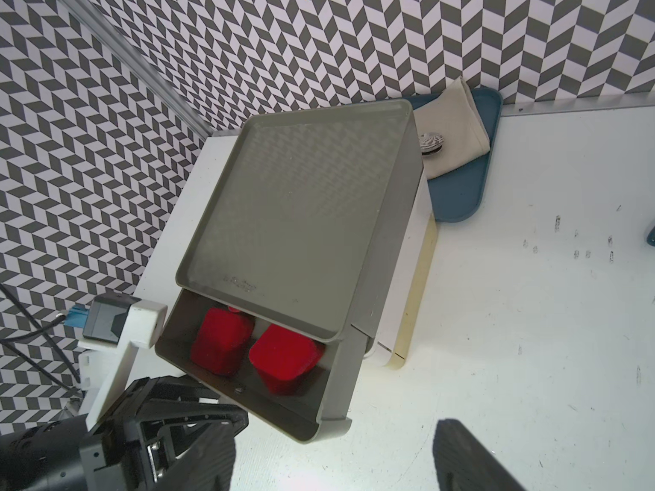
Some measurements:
> Side of the dark blue tray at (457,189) with respect to the end effector: left or right?
A. left
B. right
B
> How much more forward travel do the fingers need to be level with the dark blue tray?
A. 78cm
B. 17cm
C. 36cm
C
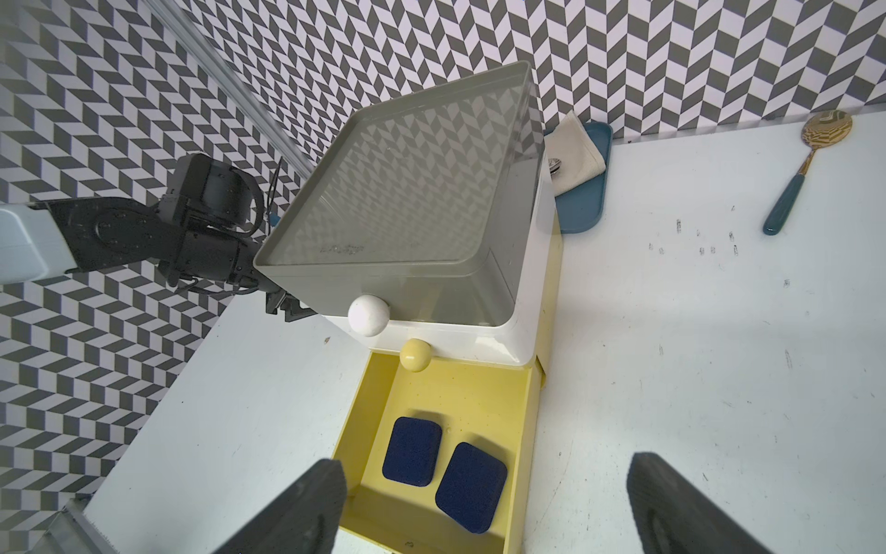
> Side of the dark blue tray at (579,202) with respect to the end effector: left or right?
A. left
B. right
B
> How much more forward travel do the fingers need to be level with the dark blue tray?
A. 73cm
B. 38cm
C. 141cm
B
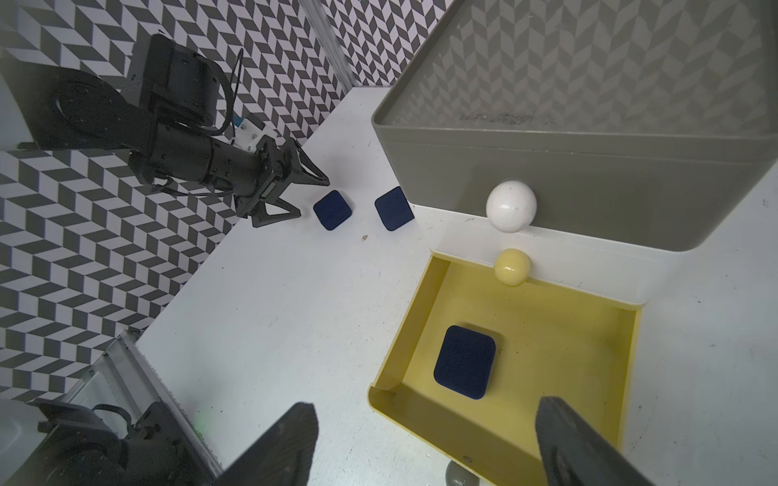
> Side of the pulled-out yellow plastic drawer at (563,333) with respect to the end effector: left or right?
A. right
B. left
A
> How much more forward travel do the fingers need to be level with the pulled-out yellow plastic drawer?
A. 34cm
B. 15cm
C. 7cm
D. 3cm
B
